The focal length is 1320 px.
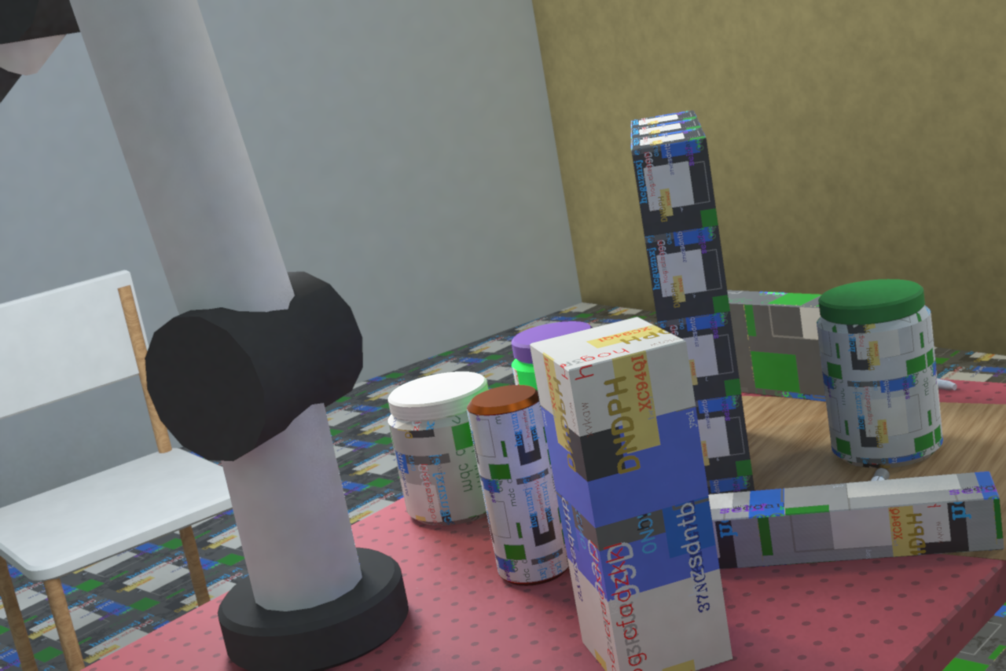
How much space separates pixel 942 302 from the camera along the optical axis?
12.955 feet

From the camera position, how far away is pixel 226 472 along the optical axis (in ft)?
2.851

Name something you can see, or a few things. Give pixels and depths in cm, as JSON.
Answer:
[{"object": "can", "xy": [518, 485], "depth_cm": 90.4}, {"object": "box", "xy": [693, 284], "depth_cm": 93.4}]

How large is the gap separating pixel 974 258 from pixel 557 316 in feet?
5.939

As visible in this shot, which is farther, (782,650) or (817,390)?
(817,390)

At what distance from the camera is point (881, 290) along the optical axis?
1017mm

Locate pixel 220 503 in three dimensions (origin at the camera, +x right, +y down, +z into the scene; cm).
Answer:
(-52.0, 30.9, 243.5)

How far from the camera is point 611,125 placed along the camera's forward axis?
4901 millimetres

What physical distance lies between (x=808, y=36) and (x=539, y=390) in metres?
3.527

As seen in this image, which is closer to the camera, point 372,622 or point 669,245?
point 372,622

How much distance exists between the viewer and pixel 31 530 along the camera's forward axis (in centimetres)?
244.6

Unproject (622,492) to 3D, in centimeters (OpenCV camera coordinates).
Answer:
(6.7, 8.8, 74.2)

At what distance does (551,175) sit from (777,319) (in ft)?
13.306

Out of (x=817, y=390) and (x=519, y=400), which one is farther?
(x=817, y=390)

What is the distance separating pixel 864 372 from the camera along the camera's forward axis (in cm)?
99.4

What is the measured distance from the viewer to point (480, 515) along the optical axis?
105.6 cm

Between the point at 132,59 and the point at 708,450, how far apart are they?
1.576 ft

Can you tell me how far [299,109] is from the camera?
4528 mm
